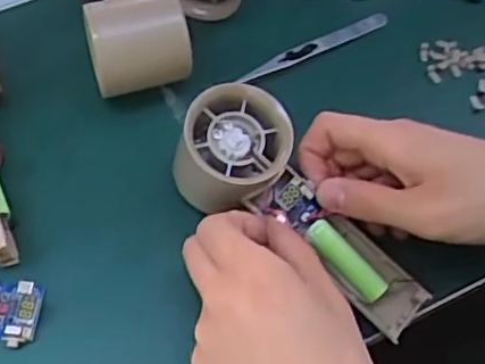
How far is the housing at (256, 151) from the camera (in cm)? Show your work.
Opposite edges: (182, 127), (431, 295)
Physical span ≈ 16.1 cm
Span in the image = √((431 - 182)² + (295 - 127)²) = 300 px
Focal length ≈ 700 px
Depth = focal length · physical span / span in the image = 700 · 16.1 / 300 = 37.6 cm
